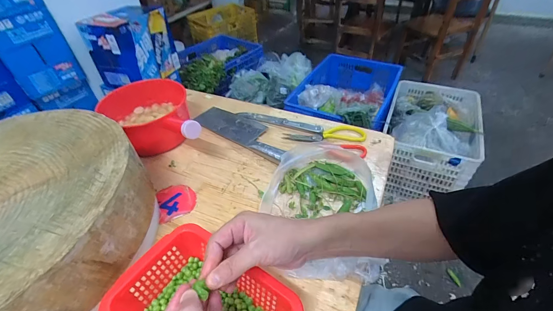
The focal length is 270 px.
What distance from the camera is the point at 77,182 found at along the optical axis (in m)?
0.398

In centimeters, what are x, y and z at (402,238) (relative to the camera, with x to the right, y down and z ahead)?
(15.9, 10.5, 34.5)

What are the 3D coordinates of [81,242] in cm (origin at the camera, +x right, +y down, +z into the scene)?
(-23.6, 10.5, 33.0)

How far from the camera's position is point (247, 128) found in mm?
697

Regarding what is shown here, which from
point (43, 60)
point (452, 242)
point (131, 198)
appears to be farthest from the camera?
point (43, 60)

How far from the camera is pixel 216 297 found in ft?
0.981

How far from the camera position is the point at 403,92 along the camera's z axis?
1508 millimetres

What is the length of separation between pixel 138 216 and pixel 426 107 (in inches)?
58.48

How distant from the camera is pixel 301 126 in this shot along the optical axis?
68.9cm

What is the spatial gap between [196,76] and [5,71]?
819 mm

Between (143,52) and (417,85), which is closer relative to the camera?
(143,52)

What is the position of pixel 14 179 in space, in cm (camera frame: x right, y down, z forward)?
(-40.4, 3.7, 42.1)

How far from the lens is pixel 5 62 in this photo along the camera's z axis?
0.996m

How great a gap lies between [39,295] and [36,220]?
0.323ft

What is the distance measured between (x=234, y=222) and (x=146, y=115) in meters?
0.518

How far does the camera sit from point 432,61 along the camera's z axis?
2.012 meters

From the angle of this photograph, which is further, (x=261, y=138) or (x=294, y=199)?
(x=261, y=138)

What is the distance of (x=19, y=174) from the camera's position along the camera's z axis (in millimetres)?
429

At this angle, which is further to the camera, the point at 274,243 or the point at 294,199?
the point at 294,199

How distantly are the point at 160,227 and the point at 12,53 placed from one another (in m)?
1.030

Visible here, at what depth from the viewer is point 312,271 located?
1.320 ft

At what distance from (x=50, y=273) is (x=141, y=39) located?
1.122 m

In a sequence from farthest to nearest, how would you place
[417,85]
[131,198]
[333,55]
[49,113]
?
[333,55]
[417,85]
[49,113]
[131,198]
